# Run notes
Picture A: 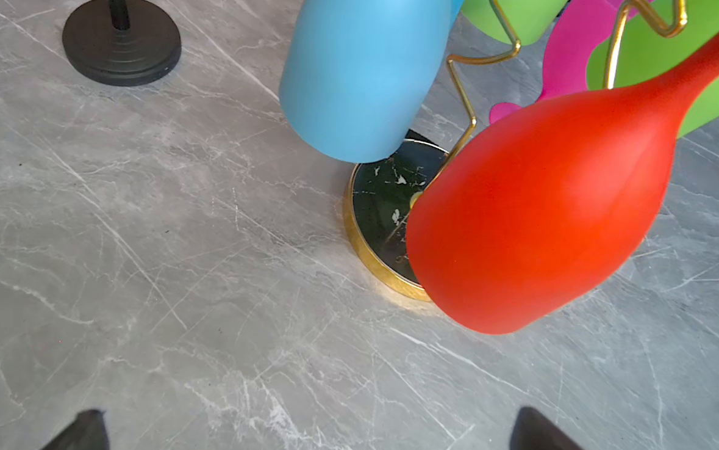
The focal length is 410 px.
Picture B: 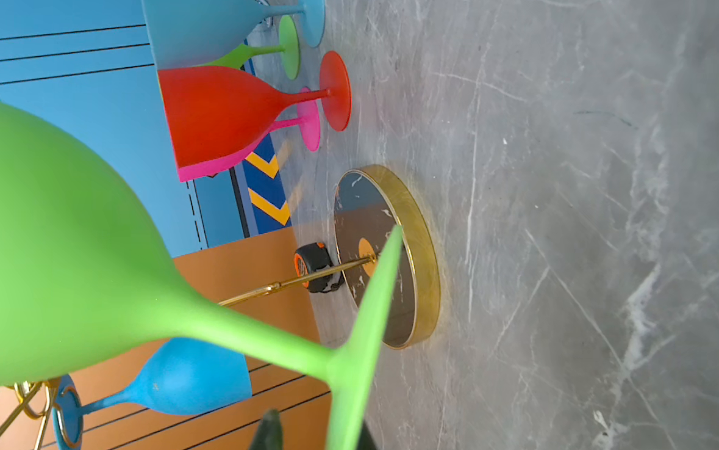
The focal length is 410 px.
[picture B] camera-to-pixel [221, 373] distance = 0.38 m
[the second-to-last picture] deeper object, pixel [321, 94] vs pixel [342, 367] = Pixel [342, 367]
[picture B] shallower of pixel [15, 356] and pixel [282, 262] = Pixel [15, 356]
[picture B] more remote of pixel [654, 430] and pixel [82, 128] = Pixel [82, 128]
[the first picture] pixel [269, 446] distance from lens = 0.29 m
